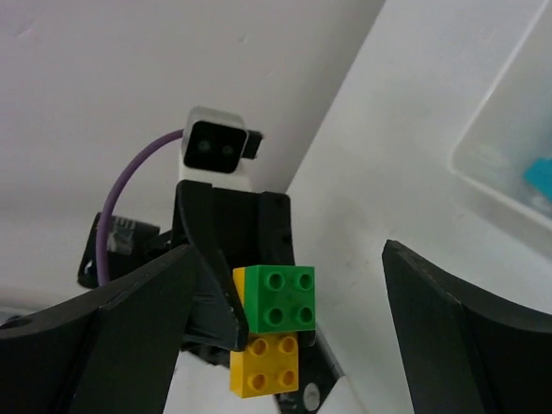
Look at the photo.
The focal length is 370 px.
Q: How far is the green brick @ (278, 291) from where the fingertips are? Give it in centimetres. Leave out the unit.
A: 3.7
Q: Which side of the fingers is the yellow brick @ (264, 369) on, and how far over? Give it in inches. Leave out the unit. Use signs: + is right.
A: -0.5
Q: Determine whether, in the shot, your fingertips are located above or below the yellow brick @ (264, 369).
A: above
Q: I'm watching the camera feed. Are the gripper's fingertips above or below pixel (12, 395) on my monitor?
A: above
